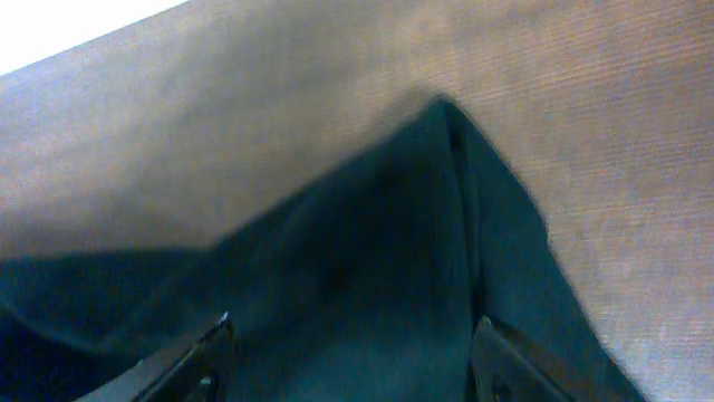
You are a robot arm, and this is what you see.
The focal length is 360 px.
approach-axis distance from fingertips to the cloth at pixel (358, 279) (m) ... 0.078
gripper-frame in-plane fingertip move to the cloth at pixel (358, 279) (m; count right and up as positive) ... 0.002, -0.041
